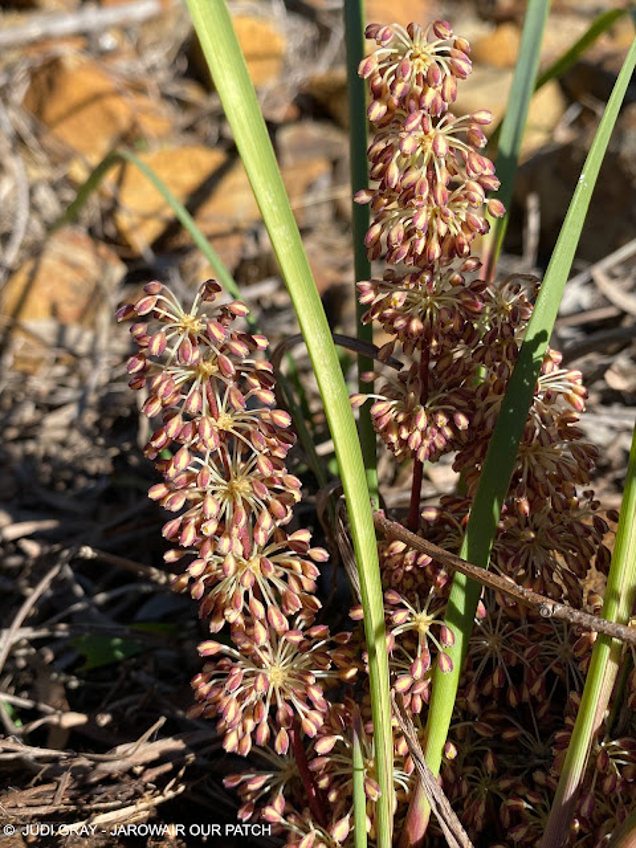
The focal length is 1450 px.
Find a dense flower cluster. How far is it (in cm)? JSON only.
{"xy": [233, 520], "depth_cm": 24.0}
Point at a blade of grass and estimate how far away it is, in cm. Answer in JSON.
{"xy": [213, 264], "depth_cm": 32.4}
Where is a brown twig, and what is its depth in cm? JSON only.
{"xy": [126, 565], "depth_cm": 32.1}
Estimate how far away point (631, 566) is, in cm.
24.0
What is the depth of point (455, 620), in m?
0.25
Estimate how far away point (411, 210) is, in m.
0.24
